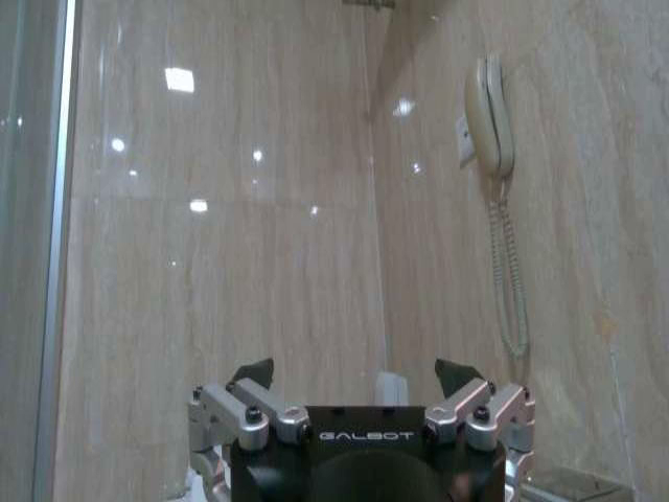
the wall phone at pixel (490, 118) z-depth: 0.74 metres
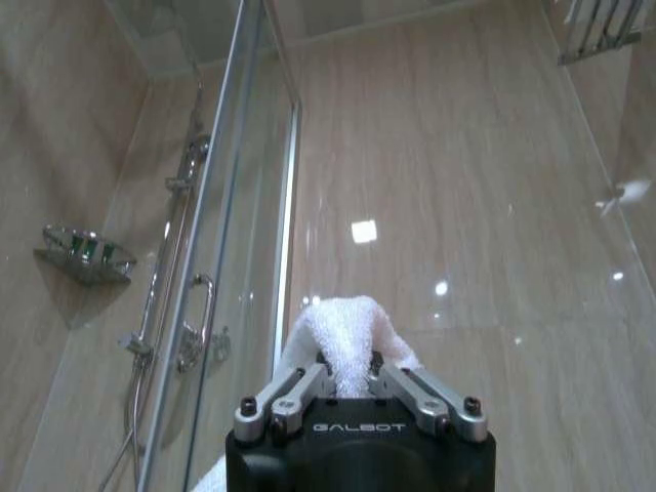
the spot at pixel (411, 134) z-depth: 1.31 metres
